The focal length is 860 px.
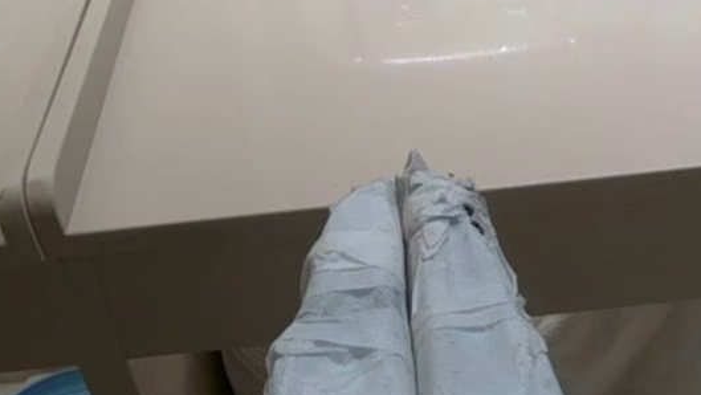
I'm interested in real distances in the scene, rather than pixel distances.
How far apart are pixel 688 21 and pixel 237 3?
0.298 meters

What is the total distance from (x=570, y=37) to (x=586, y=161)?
12.9 centimetres

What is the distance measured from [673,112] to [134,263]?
289 mm

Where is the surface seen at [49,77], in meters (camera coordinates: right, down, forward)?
(-0.180, -0.071, 0.506)

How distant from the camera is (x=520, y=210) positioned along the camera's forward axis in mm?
415

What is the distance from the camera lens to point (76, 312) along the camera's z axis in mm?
446

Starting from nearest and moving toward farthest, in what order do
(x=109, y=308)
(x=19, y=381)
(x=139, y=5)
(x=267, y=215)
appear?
(x=267, y=215) < (x=109, y=308) < (x=139, y=5) < (x=19, y=381)

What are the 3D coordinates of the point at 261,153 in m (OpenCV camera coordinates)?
(-0.048, -0.023, 0.453)

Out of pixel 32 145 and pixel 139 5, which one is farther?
pixel 139 5

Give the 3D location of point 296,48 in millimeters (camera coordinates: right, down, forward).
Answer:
(-35, -94, 543)

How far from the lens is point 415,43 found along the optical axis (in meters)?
0.535

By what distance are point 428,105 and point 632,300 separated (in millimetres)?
154

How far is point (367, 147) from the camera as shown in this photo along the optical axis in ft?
1.471

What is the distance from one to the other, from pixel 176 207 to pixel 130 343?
9.5 cm

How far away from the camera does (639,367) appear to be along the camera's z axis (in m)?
0.667

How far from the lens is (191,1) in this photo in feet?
2.023

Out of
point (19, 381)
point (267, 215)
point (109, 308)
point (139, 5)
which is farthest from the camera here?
point (19, 381)

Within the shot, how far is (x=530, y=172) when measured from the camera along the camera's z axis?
0.417m

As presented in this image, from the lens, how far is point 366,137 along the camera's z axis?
45.5 cm

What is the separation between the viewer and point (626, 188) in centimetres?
41.2

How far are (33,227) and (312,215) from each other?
137 millimetres

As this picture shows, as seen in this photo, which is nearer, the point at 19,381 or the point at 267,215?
the point at 267,215

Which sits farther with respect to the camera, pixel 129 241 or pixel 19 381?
pixel 19 381
